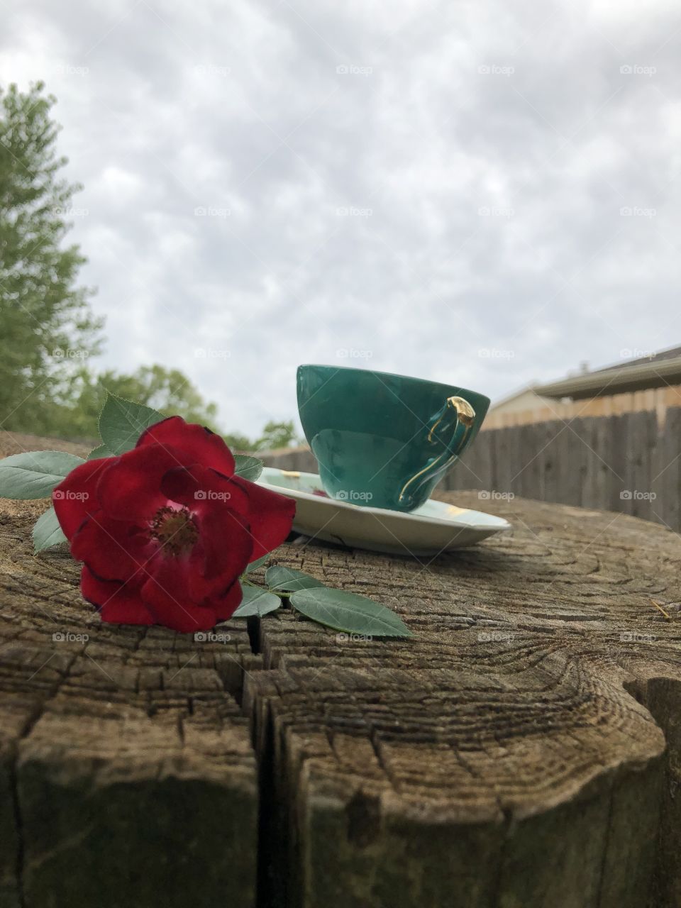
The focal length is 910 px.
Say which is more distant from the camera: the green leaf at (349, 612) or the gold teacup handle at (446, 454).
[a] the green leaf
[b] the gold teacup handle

b

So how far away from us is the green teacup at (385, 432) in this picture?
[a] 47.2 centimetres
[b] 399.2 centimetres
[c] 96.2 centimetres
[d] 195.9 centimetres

a

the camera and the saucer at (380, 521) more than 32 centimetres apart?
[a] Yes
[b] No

a

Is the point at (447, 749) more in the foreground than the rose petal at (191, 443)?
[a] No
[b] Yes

b

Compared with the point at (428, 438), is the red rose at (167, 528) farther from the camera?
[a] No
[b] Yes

a

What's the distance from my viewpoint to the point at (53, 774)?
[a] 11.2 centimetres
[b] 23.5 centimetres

b

